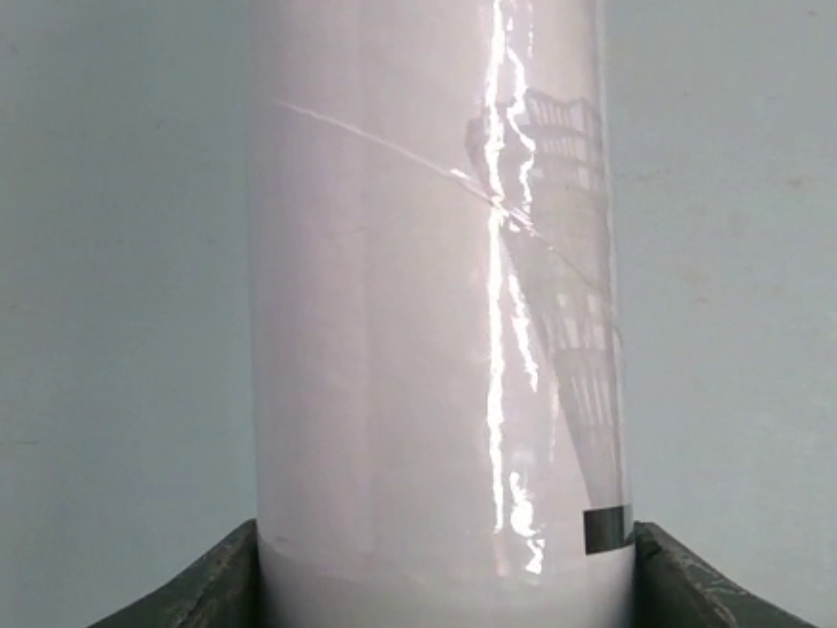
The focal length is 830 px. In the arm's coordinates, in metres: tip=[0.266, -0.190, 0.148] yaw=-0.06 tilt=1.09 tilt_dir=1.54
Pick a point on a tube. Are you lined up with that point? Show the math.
Tube: pixel (436, 362)
Spot straight below the gripper: (456, 539)
Offset right in the image: about 0.001 m
Offset up in the image: about 0.019 m
Image right, in the arm's axes = (cos(yaw), sin(yaw)) = (cos(-0.06), sin(-0.06)) = (0.998, -0.060)
Image up, in the arm's axes = (-sin(yaw), cos(yaw)) = (0.060, 0.998)
Move = offset right * image right + offset up * image up = 0.001 * (0.998, -0.060) + 0.019 * (0.060, 0.998) = (0.002, 0.019) m
New position = tip + move = (0.266, -0.190) + (0.002, 0.019) = (0.268, -0.171) m
Length of the move = sqrt(0.002^2 + 0.019^2) = 0.019 m
Lined up (within 0.02 m)? 0.019 < 0.02, so yes
